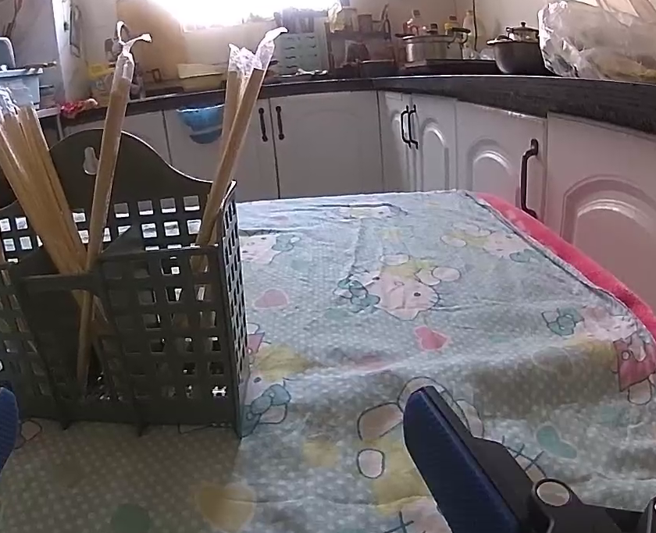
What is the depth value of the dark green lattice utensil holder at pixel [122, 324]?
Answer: 22.2 cm
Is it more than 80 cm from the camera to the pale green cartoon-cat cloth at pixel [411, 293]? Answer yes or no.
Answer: No
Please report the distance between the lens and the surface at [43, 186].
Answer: 24.3 cm
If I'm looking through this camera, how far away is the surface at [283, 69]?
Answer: 212.5 cm
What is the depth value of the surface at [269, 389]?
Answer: 28.2 cm
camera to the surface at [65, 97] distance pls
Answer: 182.4 cm
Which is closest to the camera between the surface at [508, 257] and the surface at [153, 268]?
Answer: The surface at [153, 268]
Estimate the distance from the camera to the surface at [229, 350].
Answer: 23.1 cm
